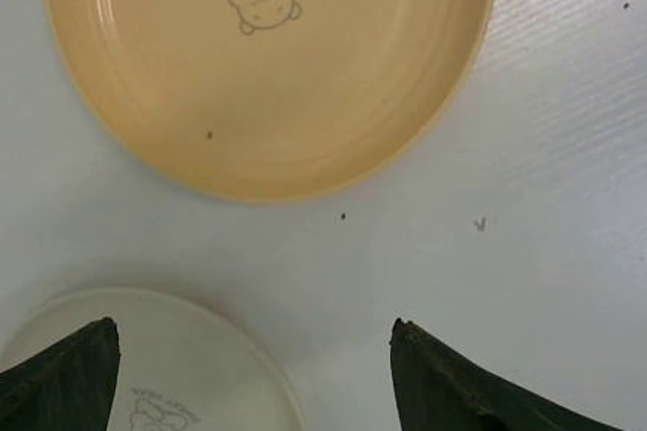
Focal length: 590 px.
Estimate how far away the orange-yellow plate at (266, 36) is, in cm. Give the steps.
Physical size ~ 19.1 cm
Edge pixels: (59, 51), (476, 51)
Size in pixels = 476 - 59 = 417 px
Depth = focal length * physical size / size in pixels = 590 * 19.1 / 417 = 27.0 cm
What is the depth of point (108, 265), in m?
0.33
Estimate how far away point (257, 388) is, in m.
0.34
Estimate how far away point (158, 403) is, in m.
0.36
